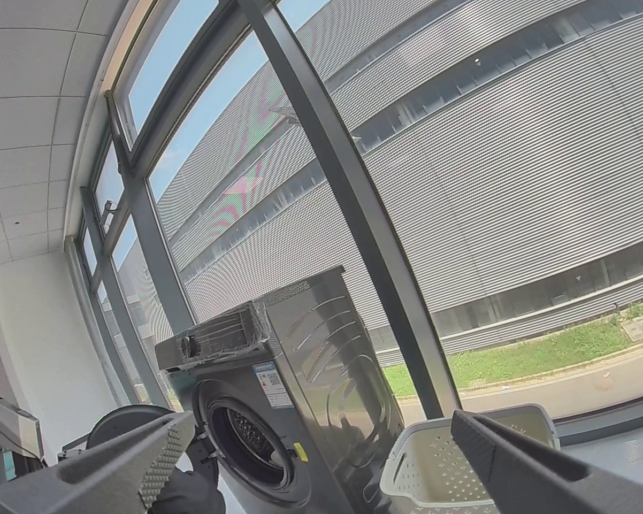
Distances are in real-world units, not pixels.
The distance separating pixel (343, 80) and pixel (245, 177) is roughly 61.8 cm.
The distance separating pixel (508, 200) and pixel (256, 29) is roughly 107.7 cm.
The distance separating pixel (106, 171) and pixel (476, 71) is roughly 317.8 cm.
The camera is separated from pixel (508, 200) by 69.9 cm.
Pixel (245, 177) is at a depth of 126.4 cm.
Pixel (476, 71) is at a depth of 67.3 cm.
